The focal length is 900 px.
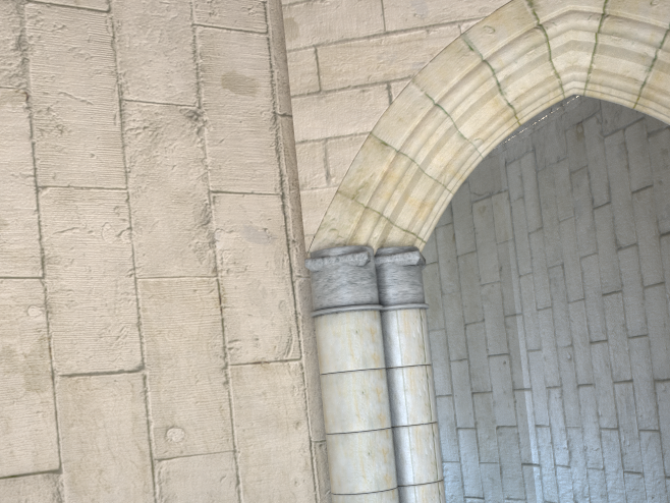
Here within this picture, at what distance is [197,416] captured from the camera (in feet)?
11.0

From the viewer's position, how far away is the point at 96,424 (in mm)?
3150

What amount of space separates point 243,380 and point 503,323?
17.2ft

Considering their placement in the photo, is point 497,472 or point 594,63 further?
point 497,472

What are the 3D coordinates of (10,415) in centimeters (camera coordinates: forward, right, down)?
(301, -110, 56)

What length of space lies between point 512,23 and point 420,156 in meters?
0.60

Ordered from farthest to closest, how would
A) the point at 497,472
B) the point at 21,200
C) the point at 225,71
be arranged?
the point at 497,472 > the point at 225,71 > the point at 21,200

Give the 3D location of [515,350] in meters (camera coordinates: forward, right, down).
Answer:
(8.20, 1.65, 0.91)

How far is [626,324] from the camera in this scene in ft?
21.8

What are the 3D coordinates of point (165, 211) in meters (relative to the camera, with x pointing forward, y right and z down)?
(3.44, -0.64, -0.15)

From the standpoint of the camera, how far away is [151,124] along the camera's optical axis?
3.48 meters

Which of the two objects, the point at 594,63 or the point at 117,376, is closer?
the point at 117,376

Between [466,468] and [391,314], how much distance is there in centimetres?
565

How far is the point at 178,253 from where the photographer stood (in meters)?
3.44

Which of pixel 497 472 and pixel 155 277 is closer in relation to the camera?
pixel 155 277

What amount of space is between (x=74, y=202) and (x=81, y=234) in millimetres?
119

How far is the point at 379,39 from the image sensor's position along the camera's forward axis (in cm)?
362

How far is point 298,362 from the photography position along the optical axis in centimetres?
360

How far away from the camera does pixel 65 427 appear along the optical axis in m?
3.10

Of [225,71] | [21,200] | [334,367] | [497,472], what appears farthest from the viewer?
[497,472]

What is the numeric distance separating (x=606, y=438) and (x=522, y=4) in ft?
14.3

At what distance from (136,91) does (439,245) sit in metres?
6.01

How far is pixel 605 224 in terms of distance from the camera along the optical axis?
22.5 ft
